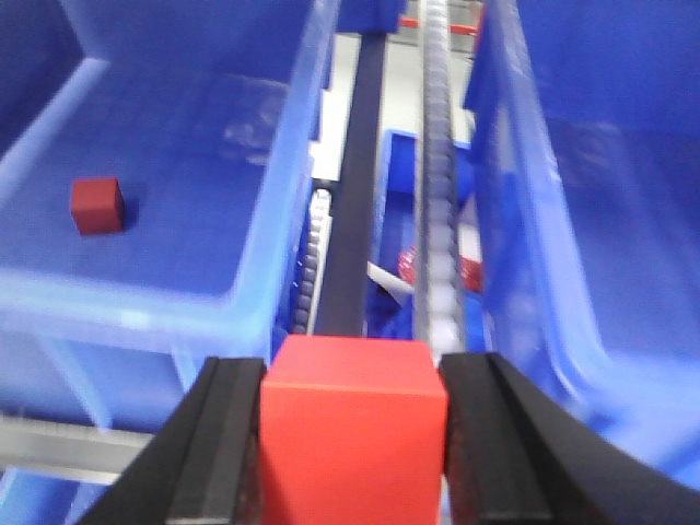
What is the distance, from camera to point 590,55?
1.992ft

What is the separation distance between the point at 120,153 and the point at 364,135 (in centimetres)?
25.3

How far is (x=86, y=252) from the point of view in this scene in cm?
46.6

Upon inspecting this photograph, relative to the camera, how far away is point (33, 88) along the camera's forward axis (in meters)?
0.599

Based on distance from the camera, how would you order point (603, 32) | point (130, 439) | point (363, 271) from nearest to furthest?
point (130, 439) → point (363, 271) → point (603, 32)

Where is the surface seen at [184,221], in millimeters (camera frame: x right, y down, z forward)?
(-155, -21, 501)

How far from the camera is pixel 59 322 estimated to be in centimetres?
24.6

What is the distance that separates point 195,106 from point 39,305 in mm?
424

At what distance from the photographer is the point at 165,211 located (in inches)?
19.95

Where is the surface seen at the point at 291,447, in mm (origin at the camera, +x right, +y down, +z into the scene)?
(-11, 36, 96)

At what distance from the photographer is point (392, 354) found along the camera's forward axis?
0.371ft

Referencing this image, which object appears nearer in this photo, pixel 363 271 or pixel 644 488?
pixel 644 488

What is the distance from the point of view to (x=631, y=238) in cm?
54.6

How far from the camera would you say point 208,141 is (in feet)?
1.908

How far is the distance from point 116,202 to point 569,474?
46.8cm

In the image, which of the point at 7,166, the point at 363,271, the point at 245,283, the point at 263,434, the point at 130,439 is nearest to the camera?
the point at 263,434

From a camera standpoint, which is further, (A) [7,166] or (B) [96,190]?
(A) [7,166]

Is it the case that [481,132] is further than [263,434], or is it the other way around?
[481,132]

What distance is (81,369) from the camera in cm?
30.1

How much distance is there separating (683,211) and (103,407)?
0.575 metres

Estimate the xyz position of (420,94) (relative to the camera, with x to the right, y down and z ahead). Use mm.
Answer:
(88, -193, 698)

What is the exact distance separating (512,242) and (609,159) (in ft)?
1.021

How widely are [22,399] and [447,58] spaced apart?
2.156 ft
